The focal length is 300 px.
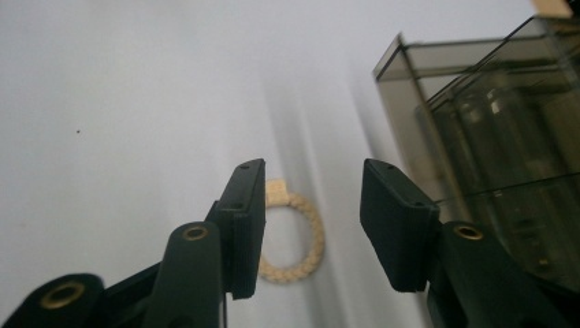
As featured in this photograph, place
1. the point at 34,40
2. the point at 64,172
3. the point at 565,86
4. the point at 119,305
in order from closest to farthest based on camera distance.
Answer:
1. the point at 119,305
2. the point at 565,86
3. the point at 64,172
4. the point at 34,40

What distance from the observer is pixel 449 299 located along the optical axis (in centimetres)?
6.5

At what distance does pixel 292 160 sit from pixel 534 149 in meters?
0.142

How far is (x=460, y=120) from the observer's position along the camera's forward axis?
0.209 meters

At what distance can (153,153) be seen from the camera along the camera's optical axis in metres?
0.190

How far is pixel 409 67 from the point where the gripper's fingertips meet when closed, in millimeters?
73

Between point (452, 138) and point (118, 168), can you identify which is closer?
point (118, 168)

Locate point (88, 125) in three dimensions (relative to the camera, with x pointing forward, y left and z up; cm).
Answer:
(18.6, 12.7, 2.5)

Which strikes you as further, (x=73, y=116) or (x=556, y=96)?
(x=73, y=116)

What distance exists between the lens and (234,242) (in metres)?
0.072

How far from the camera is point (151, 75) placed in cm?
20.8

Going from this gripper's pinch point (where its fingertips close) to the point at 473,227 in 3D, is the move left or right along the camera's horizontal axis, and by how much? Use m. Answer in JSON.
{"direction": "right", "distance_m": 0.034}

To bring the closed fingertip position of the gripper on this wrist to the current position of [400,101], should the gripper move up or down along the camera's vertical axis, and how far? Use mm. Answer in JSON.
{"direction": "up", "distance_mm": 38}

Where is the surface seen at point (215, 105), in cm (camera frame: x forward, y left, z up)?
(21.1, 5.2, 4.1)

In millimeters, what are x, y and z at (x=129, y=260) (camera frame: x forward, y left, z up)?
(167, 90, -54)

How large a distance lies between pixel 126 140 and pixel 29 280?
8.9cm

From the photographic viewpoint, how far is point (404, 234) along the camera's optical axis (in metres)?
0.074

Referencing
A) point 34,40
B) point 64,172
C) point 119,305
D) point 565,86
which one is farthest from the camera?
point 34,40

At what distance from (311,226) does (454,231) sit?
130mm

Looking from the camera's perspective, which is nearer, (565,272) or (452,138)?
(565,272)

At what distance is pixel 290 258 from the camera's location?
18.7cm

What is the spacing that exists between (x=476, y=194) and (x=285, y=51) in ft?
0.583

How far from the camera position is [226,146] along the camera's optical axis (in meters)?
0.202

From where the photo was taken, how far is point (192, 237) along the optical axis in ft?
0.219

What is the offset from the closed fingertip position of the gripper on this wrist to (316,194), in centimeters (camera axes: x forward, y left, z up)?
(9.3, -1.0, -1.5)

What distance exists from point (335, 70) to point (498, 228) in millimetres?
163
